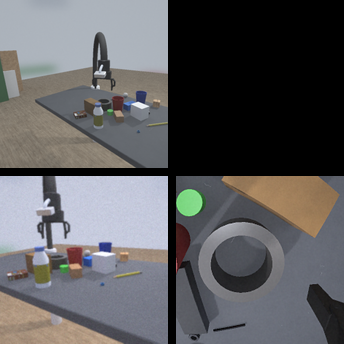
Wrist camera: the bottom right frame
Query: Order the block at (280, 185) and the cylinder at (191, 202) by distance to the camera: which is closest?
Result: Comparing the block at (280, 185) with the cylinder at (191, 202), the nearer to the camera is the block.
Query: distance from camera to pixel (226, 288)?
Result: Pixel (226, 288) lies at roughly 0.211 m from the camera.
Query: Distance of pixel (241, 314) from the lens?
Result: Relative to the camera, pixel (241, 314) sits at a depth of 0.286 m.
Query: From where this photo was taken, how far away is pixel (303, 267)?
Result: The z-distance from the camera to pixel (303, 267) is 0.268 m.
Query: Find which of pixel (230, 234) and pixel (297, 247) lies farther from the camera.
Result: Comparing how far pixel (230, 234) and pixel (297, 247) are from the camera, the farther is pixel (297, 247).
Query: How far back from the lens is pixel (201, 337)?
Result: The camera sees pixel (201, 337) at a depth of 0.297 m.
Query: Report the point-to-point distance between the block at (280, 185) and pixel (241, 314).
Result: Measured in 3D, the distance from the block at (280, 185) to pixel (241, 314) is 0.224 m.
